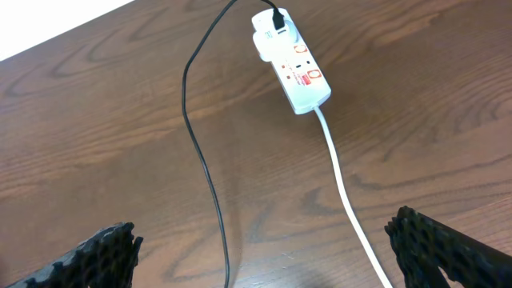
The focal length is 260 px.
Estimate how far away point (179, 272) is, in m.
0.385
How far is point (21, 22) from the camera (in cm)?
55.2
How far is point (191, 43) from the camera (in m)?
0.514
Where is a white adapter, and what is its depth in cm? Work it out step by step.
Location: (282, 46)
Opposite edges: (274, 68), (308, 48)
Apparent span = √((308 − 274)² + (68 − 48)²) = 39 px
Physical span ≈ 6.7 cm
Distance from the camera = focal length × physical span ÷ apparent span = 260 × 6.7 ÷ 39 = 44.7 cm
